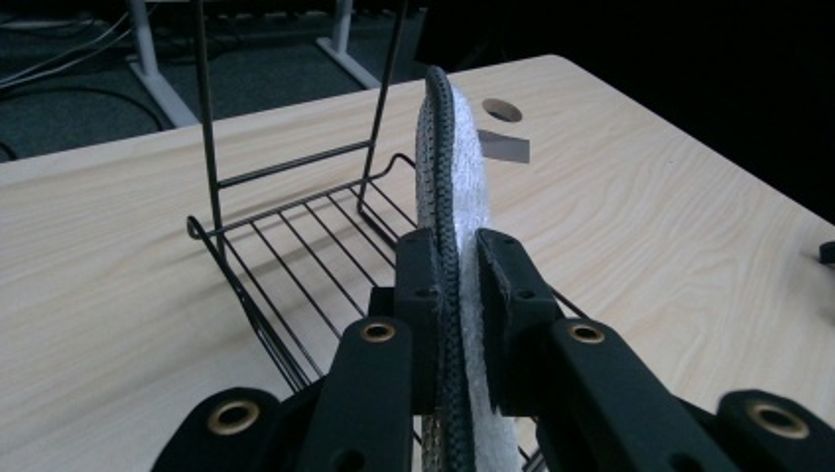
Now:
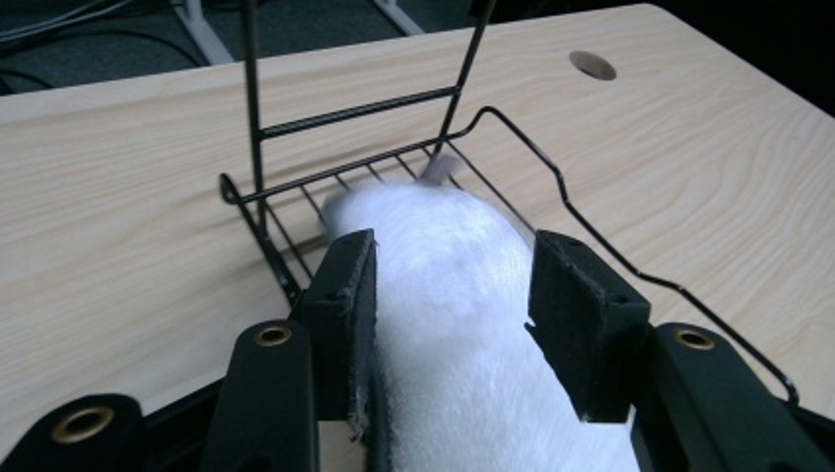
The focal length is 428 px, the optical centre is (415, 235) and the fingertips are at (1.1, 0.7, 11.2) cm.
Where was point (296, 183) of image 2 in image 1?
[247, 221]
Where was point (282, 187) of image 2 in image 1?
[236, 224]
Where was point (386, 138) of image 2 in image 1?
[323, 182]
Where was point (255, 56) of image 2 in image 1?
[210, 119]
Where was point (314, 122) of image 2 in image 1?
[262, 173]
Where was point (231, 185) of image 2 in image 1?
[197, 224]
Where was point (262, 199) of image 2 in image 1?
[221, 234]
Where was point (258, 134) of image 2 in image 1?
[216, 185]
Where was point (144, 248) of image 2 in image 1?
[125, 279]
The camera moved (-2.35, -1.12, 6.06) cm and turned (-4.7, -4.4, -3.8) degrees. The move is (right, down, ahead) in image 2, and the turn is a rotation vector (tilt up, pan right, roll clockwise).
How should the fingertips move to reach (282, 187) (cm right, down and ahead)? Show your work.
Same point in image 1: (236, 224)
Lens distortion: small
Corrected for the turn = (236, 224) rotated by (4.7, 4.4, 3.8) degrees = (275, 179)
Disparity in y = 179 − 187 = -8 px, too small to triangulate
Estimated depth ≈ 18.4 cm
Right of the camera = (x − centre x) × depth / focal length = (282 − 415) × 18.4 / 428 = -5.7 cm
Down from the camera = (y − centre y) × depth / focal length = (187 − 235) × 18.4 / 428 = -2.1 cm
Offset = (right, down, depth) − fingertips = (-5.7, -2.1, 18.4) − (1.1, 0.7, 11.2) = (-6.8, -2.8, 7.2) cm
Between the fingers? no
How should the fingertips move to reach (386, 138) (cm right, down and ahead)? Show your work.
Same point in image 1: (323, 182)
Lens distortion: small
Corrected for the turn = (323, 182) rotated by (4.7, 4.4, 3.8) degrees = (361, 142)
Disparity in x = 361 − 386 = -25 px
Pixels from centre = 361 − 415 = -54 px
Depth = (focal length × move right − pixels from centre × move ahead) / disparity = (428 × (-2.35) − (-54) × 6.06) / (-25) = (-1005.8 − (-327.24)) / (-25) = -678.56 / (-25) = 27.1 cm
Right of the camera = (x − centre x) × depth / focal length = (386 − 415) × 27.1 / 428 = -1.8 cm
Down from the camera = (y − centre y) × depth / focal length = (138 − 235) × 27.1 / 428 = -6.1 cm
Offset = (right, down, depth) − fingertips = (-1.8, -6.1, 27.1) − (1.1, 0.7, 11.2) = (-2.9, -6.8, 15.9) cm
Between the fingers? no
